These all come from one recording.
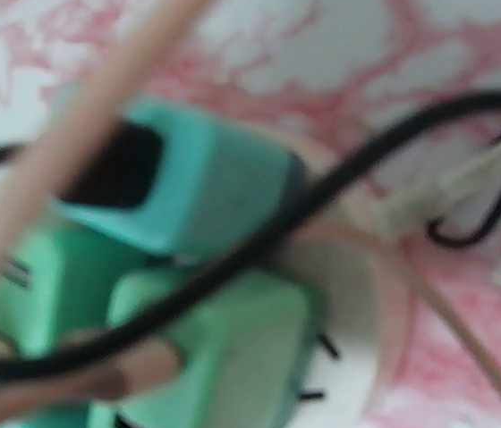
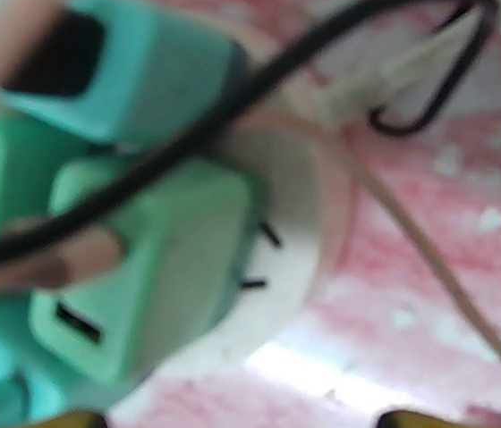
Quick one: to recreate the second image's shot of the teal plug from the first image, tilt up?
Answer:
no
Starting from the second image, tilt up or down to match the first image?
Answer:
up
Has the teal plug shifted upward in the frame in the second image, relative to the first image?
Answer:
yes
